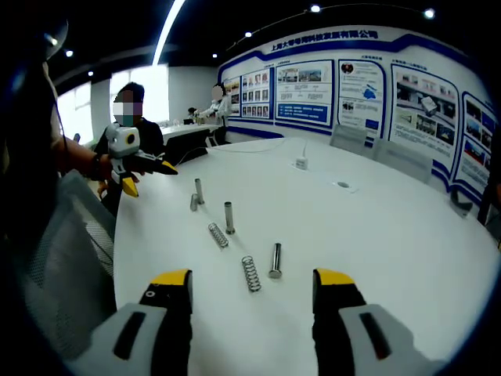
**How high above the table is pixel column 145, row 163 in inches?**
approximately 4.0 inches

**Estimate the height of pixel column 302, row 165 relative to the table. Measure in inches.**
approximately 0.8 inches

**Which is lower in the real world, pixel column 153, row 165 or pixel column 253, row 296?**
pixel column 253, row 296

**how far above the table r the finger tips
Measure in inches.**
approximately 3.0 inches

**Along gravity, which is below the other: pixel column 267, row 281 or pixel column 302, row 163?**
pixel column 267, row 281

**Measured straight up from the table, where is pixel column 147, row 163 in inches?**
approximately 3.9 inches

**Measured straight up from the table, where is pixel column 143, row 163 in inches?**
approximately 4.0 inches

